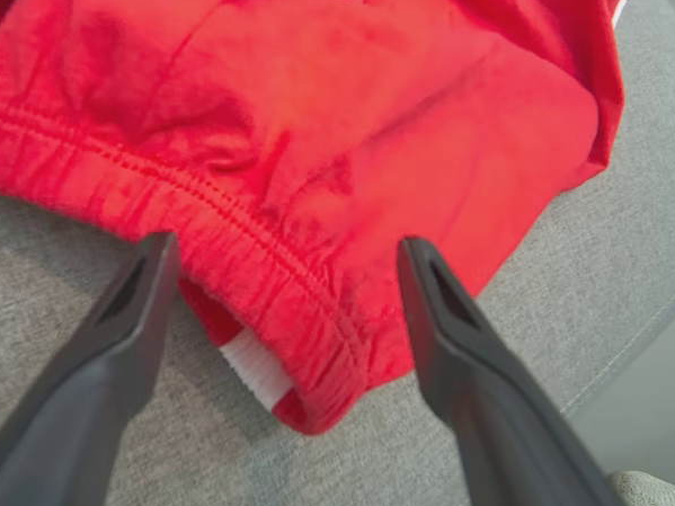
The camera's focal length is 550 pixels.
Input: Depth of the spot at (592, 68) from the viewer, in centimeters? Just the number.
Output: 25.4
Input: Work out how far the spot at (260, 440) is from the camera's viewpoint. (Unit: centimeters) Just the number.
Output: 14.0
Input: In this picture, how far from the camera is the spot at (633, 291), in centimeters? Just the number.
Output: 27.6
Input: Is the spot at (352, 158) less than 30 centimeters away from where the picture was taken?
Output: Yes.
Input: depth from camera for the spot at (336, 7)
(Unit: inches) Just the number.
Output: 5.1
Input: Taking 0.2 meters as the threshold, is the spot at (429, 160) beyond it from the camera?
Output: No.
